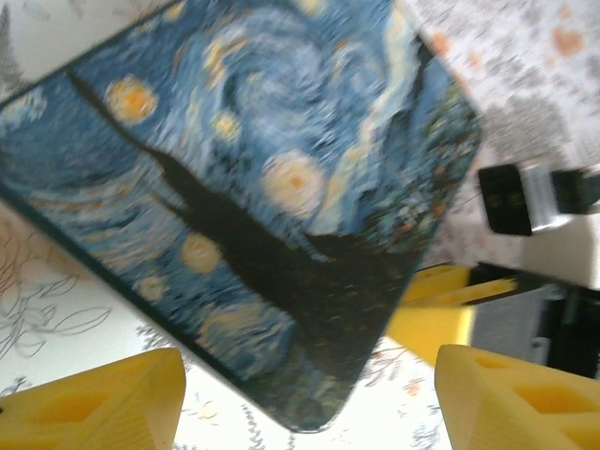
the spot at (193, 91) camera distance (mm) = 115
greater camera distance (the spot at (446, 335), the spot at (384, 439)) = spot at (384, 439)
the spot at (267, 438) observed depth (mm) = 181
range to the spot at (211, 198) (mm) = 111
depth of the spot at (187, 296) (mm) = 103
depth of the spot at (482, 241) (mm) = 292
